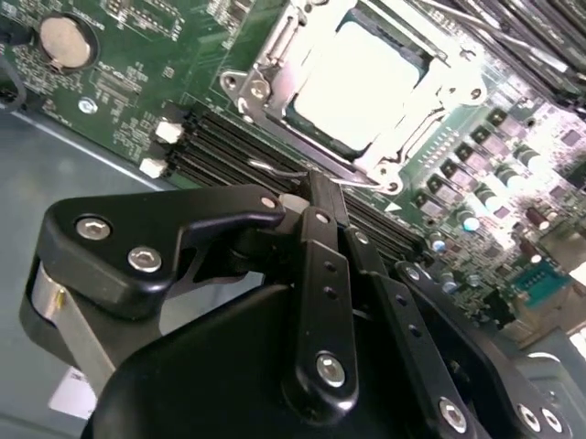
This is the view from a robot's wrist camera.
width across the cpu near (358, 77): 1.7 in.
